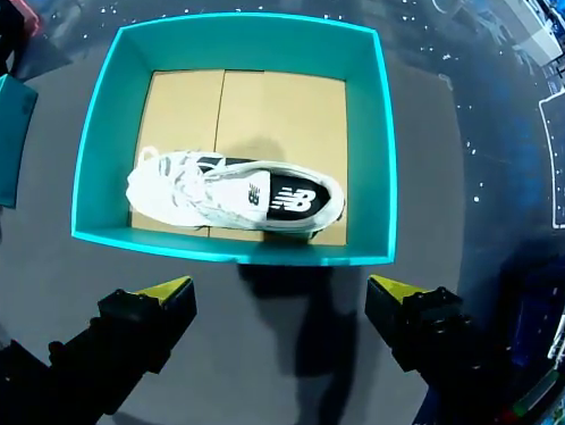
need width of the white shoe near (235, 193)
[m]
0.078 m
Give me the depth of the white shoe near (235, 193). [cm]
26.4 cm
